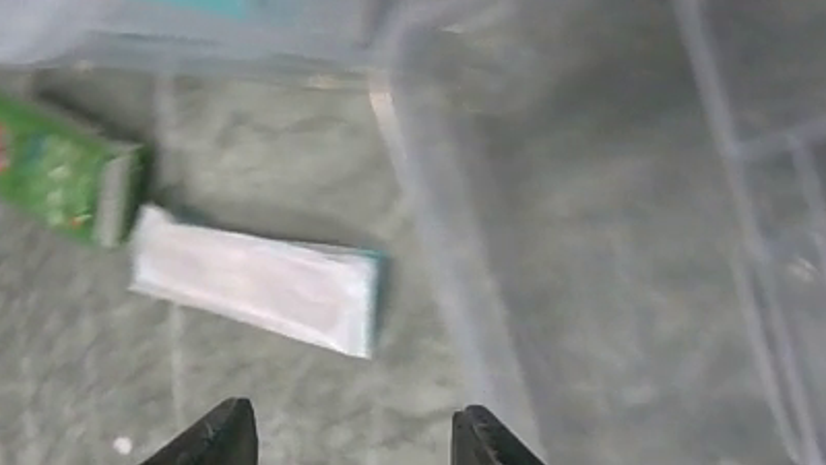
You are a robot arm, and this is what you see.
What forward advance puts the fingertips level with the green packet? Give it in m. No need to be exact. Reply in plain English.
It's 0.11m.
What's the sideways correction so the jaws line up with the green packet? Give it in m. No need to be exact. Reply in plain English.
Should be 0.10m left.
